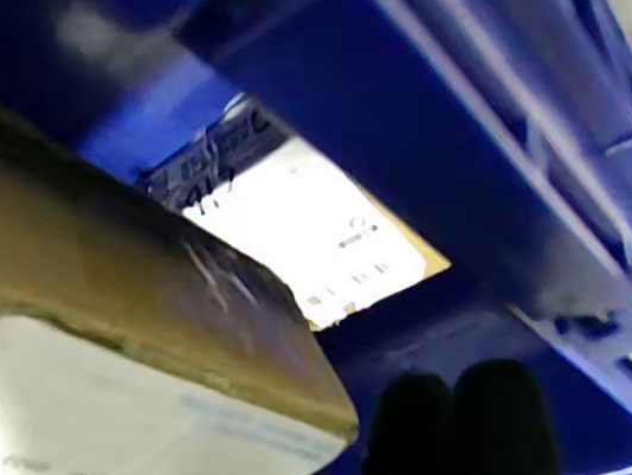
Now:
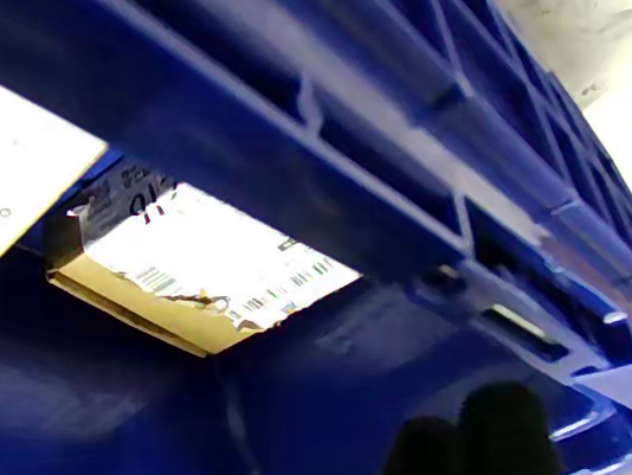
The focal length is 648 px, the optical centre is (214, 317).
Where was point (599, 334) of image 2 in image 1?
out of view
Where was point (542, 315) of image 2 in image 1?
out of view
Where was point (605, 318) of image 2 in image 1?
out of view
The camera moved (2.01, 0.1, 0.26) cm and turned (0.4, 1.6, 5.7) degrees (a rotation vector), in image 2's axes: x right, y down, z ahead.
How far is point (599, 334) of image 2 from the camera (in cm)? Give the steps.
Same point in image 1: out of view, so can't triangulate
Depth by eye: about 13.3 cm
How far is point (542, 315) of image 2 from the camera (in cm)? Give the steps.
Same point in image 1: out of view, so can't triangulate
Depth by eye: about 11.1 cm
